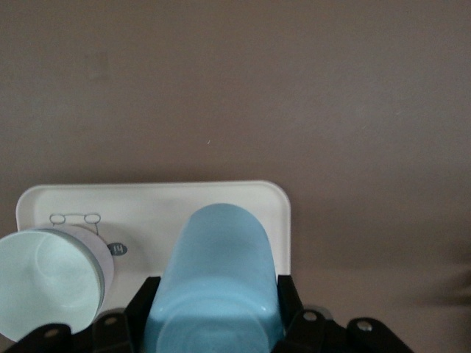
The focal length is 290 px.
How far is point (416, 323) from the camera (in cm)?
34.1
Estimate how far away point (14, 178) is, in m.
0.320
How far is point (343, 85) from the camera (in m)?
0.305
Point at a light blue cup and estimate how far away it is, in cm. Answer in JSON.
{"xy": [215, 304], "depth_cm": 10.9}
